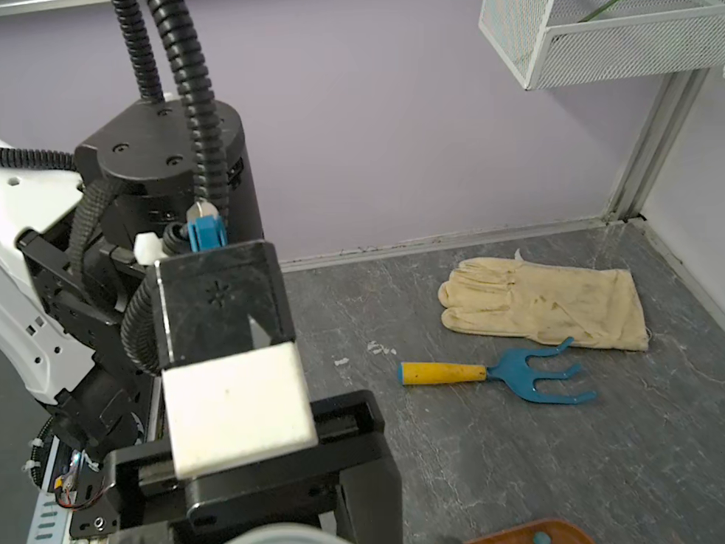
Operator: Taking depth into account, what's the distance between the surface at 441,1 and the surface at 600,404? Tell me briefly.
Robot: About 469 mm apart.
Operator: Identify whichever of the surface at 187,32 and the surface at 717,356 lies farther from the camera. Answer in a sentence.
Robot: That's the surface at 717,356.
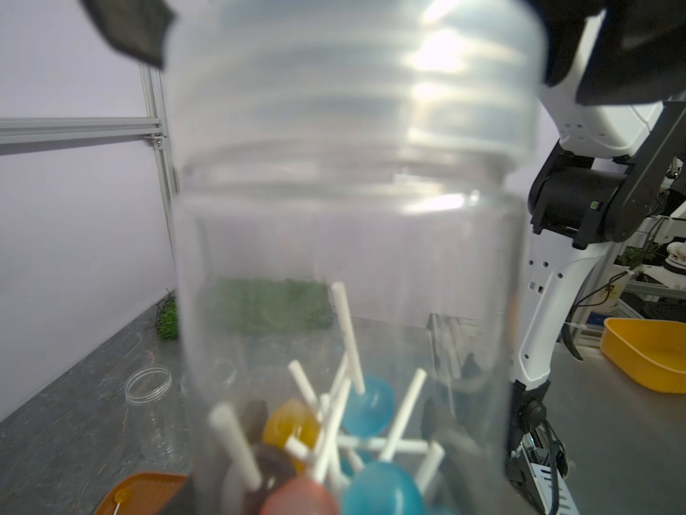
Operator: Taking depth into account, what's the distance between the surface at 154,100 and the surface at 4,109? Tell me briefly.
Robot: About 284 mm apart.
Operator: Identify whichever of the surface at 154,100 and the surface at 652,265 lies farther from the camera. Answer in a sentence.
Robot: That's the surface at 652,265.
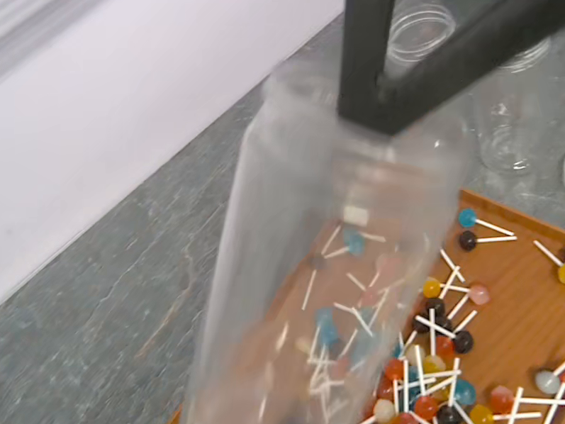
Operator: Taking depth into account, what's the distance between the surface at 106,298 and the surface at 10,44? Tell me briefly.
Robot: About 253 mm apart.
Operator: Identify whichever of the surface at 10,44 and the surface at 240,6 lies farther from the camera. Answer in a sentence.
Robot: That's the surface at 240,6.
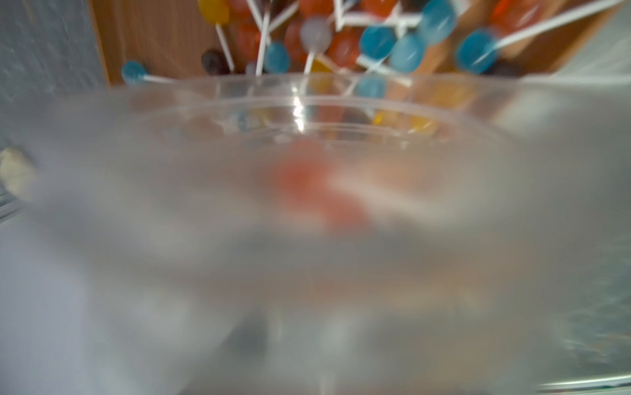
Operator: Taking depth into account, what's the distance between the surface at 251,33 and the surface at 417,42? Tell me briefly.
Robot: About 81 mm apart.
